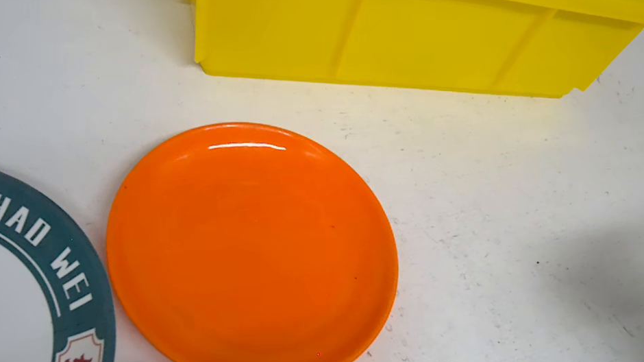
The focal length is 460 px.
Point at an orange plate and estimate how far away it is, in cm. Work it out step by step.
Location: (251, 240)
Endpoints: (121, 187), (383, 325)
Apparent size = √((383 - 121)² + (325 - 187)²) = 296 px
Actual size ≈ 14.9 cm
Distance from the camera = focal length × actual size / apparent size = 460 × 14.9 / 296 = 23.2 cm
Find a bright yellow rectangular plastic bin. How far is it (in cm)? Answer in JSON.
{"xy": [511, 3], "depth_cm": 32.0}
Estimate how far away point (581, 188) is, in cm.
37.3
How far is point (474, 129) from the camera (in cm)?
37.3
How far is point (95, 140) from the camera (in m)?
0.264
